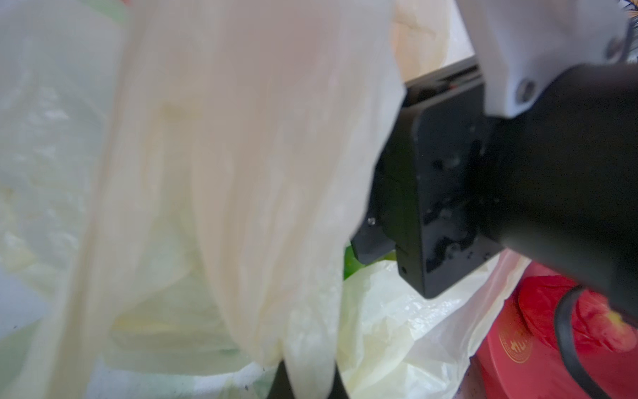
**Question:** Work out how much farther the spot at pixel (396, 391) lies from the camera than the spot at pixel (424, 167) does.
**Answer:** Approximately 7 centimetres.

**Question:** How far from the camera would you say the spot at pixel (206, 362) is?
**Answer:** Approximately 13 centimetres.

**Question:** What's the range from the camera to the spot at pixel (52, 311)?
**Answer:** Approximately 11 centimetres.

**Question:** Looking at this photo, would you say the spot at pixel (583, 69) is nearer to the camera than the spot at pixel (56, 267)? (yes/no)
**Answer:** Yes.

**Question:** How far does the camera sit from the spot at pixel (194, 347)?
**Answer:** Approximately 13 centimetres.

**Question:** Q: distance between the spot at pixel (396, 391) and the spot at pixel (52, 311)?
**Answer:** Approximately 17 centimetres.

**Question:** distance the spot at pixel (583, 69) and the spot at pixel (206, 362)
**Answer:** Approximately 18 centimetres.

